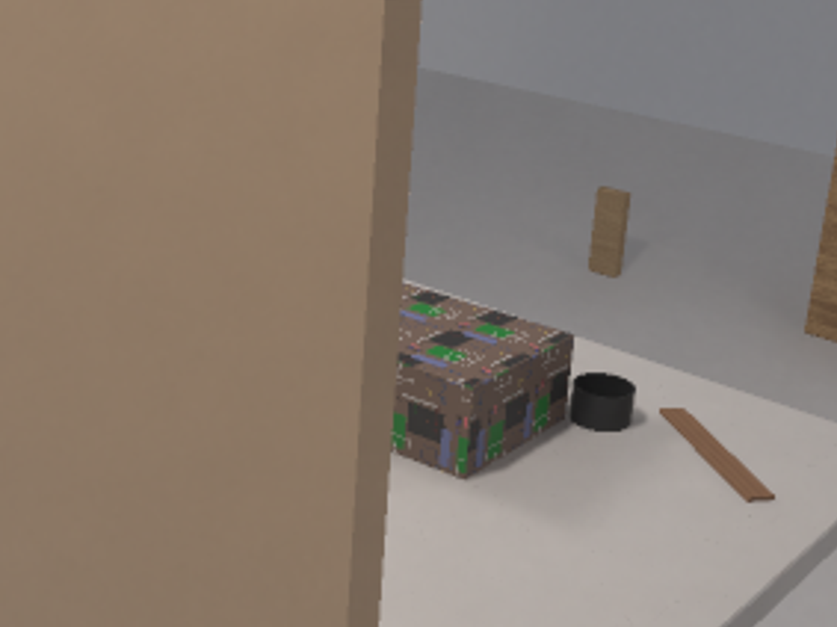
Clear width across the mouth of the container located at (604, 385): 55 mm
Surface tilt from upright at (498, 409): 0°
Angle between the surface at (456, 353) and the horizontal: 0°
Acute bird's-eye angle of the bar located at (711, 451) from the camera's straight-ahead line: 16°
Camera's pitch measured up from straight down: 70°
